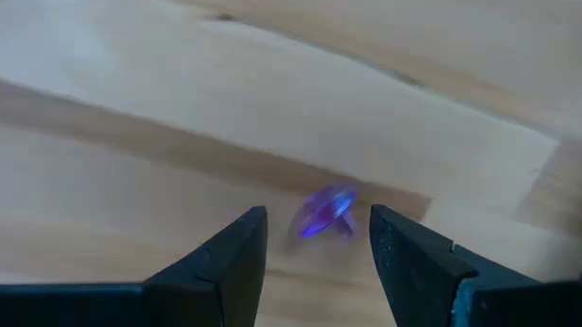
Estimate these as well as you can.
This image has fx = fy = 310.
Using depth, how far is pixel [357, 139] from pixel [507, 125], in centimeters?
5.6 centimeters
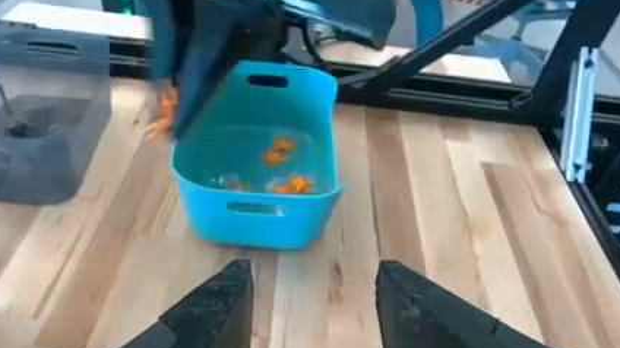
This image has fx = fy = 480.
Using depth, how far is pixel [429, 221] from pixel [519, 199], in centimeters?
11.8 centimeters
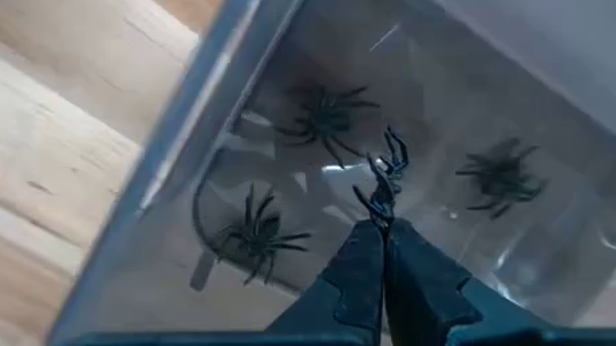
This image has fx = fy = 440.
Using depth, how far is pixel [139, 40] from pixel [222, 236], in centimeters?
7.5 centimeters
